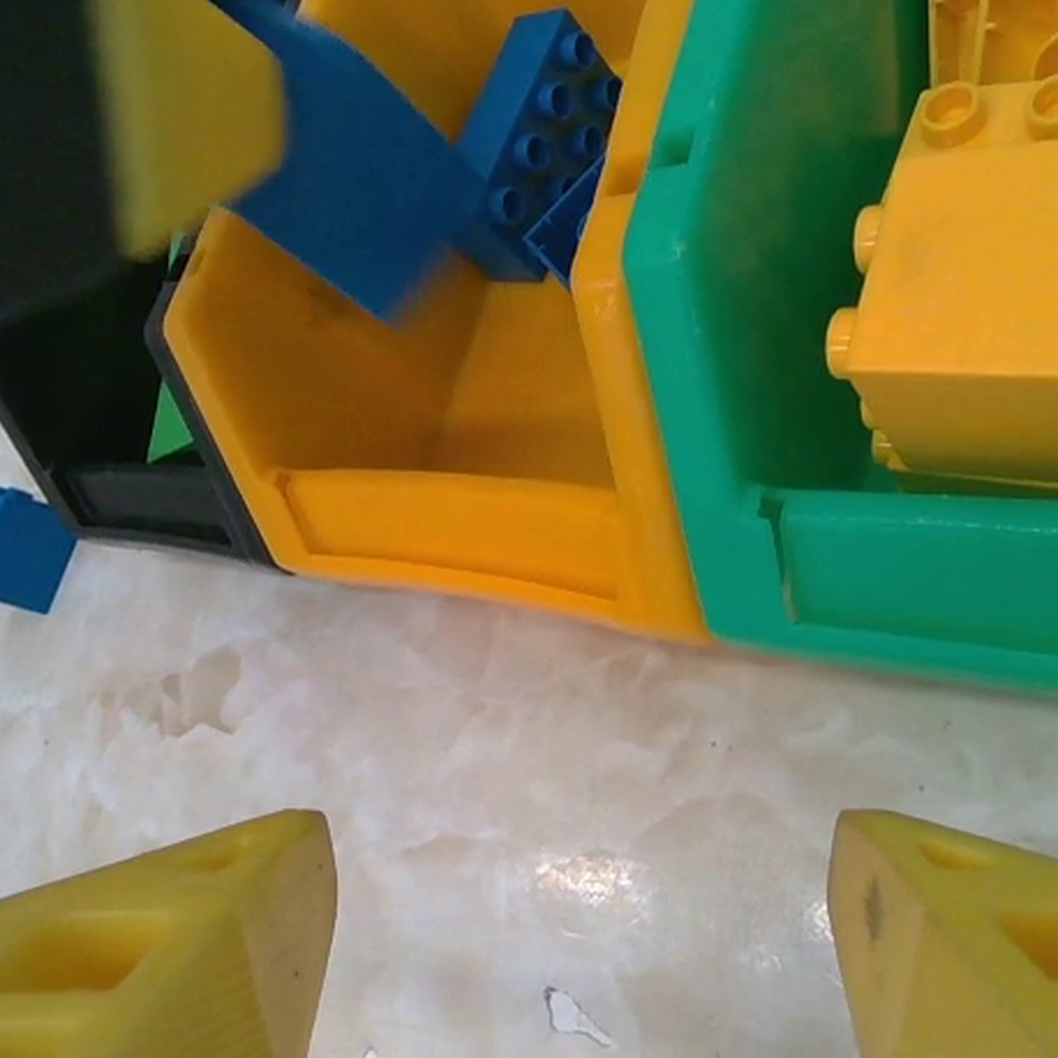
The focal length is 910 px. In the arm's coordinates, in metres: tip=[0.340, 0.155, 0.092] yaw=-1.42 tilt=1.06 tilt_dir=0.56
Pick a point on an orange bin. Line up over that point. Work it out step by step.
Orange bin: at (467, 446)
Where the gripper would land: (860, 902)
Offset right in the image: about -0.087 m
Offset up in the image: about 0.116 m
Image right, in the arm's axes = (cos(yaw), sin(yaw)) = (cos(-1.42), sin(-1.42)) = (0.150, -0.989)
Image up, in the arm's axes = (-sin(yaw), cos(yaw)) = (0.989, 0.150)
Move = offset right * image right + offset up * image up = -0.087 * (0.150, -0.989) + 0.116 * (0.989, 0.150) = (0.102, 0.103) m
Goal = tip + move = (0.340, 0.155) + (0.102, 0.103) = (0.442, 0.258) m
Length of the move = sqrt(0.102^2 + 0.103^2) = 0.145 m
Lined up to begin with (within 0.02 m)? 0.145 >= 0.02, so no
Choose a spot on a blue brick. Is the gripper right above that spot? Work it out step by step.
Blue brick: at (10, 550)
Where the gripper would land: (860, 902)
Offset right in the image: about -0.299 m
Offset up in the image: about 0.133 m
Image right, in the arm's axes = (cos(yaw), sin(yaw)) = (cos(-1.42), sin(-1.42)) = (0.150, -0.989)
Image up, in the arm's axes = (-sin(yaw), cos(yaw)) = (0.989, 0.150)
Move = offset right * image right + offset up * image up = -0.299 * (0.150, -0.989) + 0.133 * (0.989, 0.150) = (0.087, 0.316) m
Goal = tip + move = (0.340, 0.155) + (0.087, 0.316) = (0.427, 0.471) m
Length of the move = sqrt(0.087^2 + 0.316^2) = 0.328 m
Lined up (within 0.02 m)? 0.328 >= 0.02, so no
